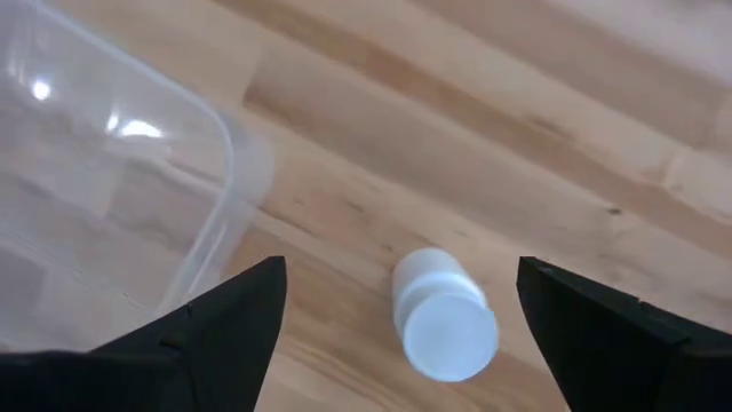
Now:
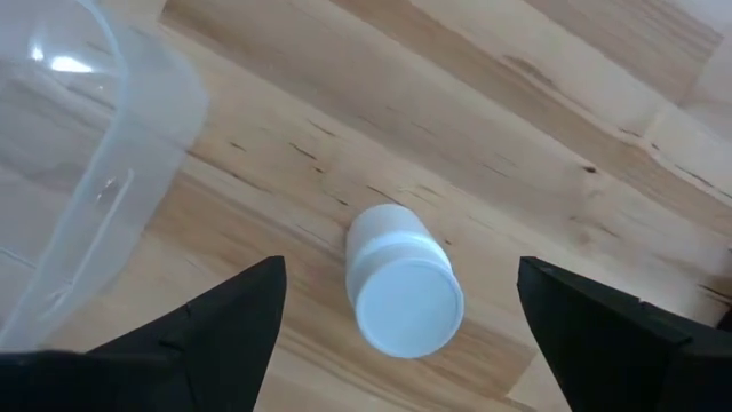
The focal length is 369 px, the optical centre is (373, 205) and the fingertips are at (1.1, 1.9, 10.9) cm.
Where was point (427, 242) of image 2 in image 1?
[463, 279]
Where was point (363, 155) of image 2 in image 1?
[405, 206]
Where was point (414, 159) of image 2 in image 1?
[450, 208]
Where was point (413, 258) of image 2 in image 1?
[451, 293]
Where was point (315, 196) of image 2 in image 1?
[364, 242]
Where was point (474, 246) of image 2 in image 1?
[506, 284]
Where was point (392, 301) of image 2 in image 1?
[434, 330]
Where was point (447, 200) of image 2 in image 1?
[481, 243]
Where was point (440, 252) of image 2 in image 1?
[476, 289]
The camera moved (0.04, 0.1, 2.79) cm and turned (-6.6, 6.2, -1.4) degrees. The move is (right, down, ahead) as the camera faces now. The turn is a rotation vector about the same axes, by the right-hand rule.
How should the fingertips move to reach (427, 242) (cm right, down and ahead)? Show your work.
Same point in image 1: (463, 279)
Lens distortion: small
Corrected for the turn = (463, 279) rotated by (6.6, -6.2, 1.4) degrees = (419, 236)
Disparity in x = 419 - 427 = -8 px, too small to triangulate
Estimated depth ≈ 13.7 cm
Right of the camera = (x - centre x) × depth / focal length = (427 - 373) × 13.7 / 369 = 2.0 cm
Down from the camera = (y - centre y) × depth / focal length = (242 - 205) × 13.7 / 369 = 1.4 cm
Offset = (right, down, depth) - fingertips = (2.0, 1.4, 13.7) - (1.1, 1.9, 10.9) = (0.9, -0.5, 2.8) cm
If I closed now, would that point be between the fingertips? no
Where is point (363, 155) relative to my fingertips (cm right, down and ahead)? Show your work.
Same point in image 1: (405, 206)
Lens distortion: small
Corrected for the turn = (405, 206) rotated by (6.6, -6.2, 1.4) degrees = (366, 164)
Disparity in y = 164 - 155 = 9 px, too small to triangulate
Estimated depth ≈ 17.7 cm
Right of the camera = (x - centre x) × depth / focal length = (363 - 373) × 17.7 / 369 = -0.5 cm
Down from the camera = (y - centre y) × depth / focal length = (155 - 205) × 17.7 / 369 = -2.4 cm
Offset = (right, down, depth) - fingertips = (-0.5, -2.4, 17.7) - (1.1, 1.9, 10.9) = (-1.6, -4.3, 6.8) cm
If I closed now, would that point be between the fingertips? no
